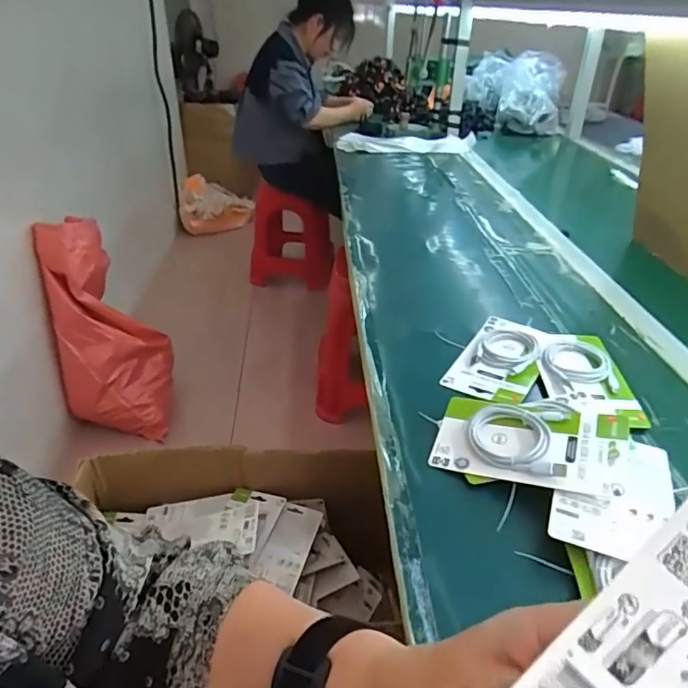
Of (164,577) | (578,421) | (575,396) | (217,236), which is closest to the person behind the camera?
(164,577)

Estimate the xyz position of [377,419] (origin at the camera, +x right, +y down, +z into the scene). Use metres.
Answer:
(0.038, 0.086, 0.586)

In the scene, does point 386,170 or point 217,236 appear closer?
point 386,170

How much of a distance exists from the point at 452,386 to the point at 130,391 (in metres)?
1.158

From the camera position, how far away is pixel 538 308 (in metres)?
0.827

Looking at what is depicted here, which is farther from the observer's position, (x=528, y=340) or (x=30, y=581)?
(x=528, y=340)

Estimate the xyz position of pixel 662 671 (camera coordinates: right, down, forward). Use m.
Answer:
(0.095, 0.098, 0.155)

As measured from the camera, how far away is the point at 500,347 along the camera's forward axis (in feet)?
2.335

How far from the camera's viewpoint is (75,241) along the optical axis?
4.491 ft

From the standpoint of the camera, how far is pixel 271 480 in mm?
930

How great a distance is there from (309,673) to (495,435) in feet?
1.130

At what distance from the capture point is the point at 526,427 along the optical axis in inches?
21.39

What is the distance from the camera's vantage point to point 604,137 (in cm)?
203.6

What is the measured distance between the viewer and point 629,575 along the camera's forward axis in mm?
160

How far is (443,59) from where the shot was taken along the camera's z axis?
5.954 ft

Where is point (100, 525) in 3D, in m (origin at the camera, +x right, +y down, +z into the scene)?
(-0.142, 0.106, 0.303)

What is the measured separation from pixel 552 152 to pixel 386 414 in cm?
177.7

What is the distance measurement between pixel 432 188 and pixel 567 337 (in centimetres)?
84.8

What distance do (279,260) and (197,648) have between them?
226.4 cm

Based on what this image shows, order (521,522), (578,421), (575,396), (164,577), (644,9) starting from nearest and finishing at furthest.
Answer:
(164,577)
(521,522)
(578,421)
(575,396)
(644,9)

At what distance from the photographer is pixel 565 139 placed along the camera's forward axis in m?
1.912

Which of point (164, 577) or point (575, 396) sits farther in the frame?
point (575, 396)

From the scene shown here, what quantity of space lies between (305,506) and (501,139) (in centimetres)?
168.8
